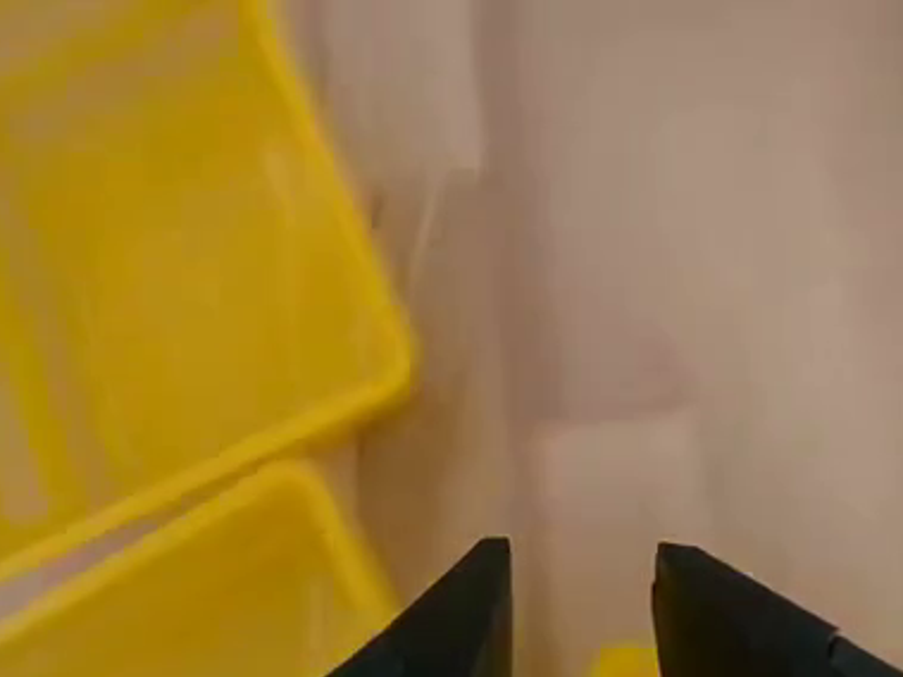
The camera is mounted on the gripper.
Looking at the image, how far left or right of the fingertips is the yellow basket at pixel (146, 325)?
Just about 12.5 cm left.

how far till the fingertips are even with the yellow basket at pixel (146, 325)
Something like 13.6 cm.

